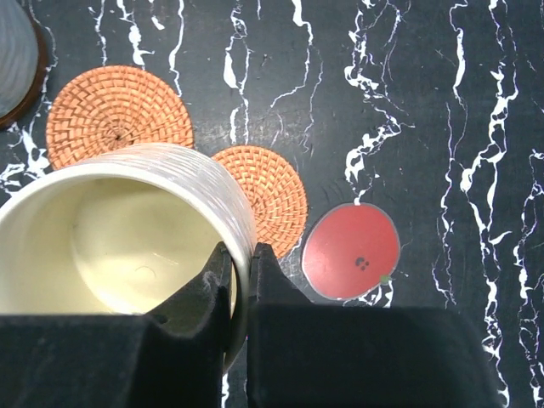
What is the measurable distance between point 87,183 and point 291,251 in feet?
0.62

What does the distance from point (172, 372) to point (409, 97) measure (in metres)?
0.32

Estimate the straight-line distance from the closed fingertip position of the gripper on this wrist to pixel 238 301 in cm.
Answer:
3.5

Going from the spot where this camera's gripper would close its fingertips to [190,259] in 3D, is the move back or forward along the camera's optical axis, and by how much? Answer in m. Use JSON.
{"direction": "forward", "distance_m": 0.027}

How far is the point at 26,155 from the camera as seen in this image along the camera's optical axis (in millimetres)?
269

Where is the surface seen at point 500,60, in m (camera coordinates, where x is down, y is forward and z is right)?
(-0.126, 0.326, 0.200)

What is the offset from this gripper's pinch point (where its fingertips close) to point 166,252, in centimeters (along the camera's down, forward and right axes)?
(0.4, 2.5, -3.9)

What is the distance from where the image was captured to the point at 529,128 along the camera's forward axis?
0.34 metres

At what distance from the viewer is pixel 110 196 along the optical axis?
16.1 cm

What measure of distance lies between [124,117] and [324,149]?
0.16 metres

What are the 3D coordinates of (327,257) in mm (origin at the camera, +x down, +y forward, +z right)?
(45, 314, 47)

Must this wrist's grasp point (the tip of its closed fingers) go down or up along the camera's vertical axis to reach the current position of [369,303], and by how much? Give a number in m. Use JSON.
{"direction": "down", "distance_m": 0.068}

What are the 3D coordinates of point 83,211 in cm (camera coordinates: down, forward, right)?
(0.3, 15.7, -8.1)

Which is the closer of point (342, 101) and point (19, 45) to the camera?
point (19, 45)

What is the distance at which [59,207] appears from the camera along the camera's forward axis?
14.1 cm

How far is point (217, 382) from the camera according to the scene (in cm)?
7.2

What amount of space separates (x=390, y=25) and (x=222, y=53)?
0.465 feet

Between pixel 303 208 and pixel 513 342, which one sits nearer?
pixel 303 208

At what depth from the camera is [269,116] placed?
29.6 centimetres

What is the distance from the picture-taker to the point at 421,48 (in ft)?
1.03

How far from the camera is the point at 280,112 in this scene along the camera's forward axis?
0.30 metres

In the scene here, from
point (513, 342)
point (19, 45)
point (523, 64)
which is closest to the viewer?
point (19, 45)

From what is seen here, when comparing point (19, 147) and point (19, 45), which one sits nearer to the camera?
point (19, 45)

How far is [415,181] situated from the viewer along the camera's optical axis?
32.2cm

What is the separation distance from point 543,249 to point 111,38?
1.374ft

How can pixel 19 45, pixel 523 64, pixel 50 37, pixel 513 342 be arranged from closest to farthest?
1. pixel 19 45
2. pixel 50 37
3. pixel 523 64
4. pixel 513 342

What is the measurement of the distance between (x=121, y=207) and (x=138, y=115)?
5.27 inches
